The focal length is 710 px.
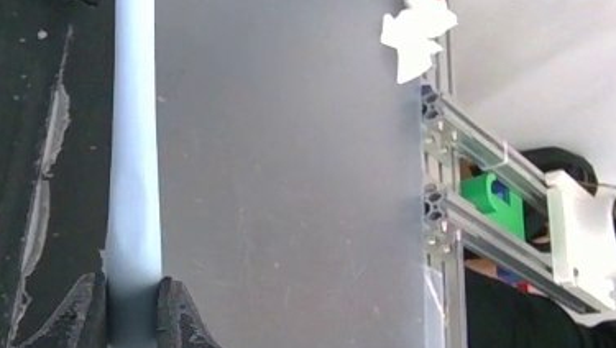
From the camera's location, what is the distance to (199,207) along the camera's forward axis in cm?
51.0

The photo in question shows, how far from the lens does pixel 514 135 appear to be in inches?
74.57

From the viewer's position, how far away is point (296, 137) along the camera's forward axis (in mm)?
628

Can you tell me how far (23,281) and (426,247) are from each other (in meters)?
0.471

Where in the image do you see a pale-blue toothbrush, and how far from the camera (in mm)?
(137, 125), 125 mm

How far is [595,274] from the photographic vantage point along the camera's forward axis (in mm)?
978

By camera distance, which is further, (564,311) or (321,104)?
(564,311)

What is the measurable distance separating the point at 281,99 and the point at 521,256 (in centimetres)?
43.1

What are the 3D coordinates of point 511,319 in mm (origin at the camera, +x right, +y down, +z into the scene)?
(254, 188, 965)

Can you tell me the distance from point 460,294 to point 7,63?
545 mm

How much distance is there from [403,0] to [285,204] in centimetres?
36.0

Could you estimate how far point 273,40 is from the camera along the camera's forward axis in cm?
63.5

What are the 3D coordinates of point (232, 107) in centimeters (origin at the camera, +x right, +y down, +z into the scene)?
(-6.2, -5.3, 56.7)

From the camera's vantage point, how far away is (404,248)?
2.387 ft

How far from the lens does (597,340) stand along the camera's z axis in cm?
111.6

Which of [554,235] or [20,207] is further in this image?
[554,235]

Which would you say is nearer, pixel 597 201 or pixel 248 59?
pixel 248 59

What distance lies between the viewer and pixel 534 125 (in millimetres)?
1852
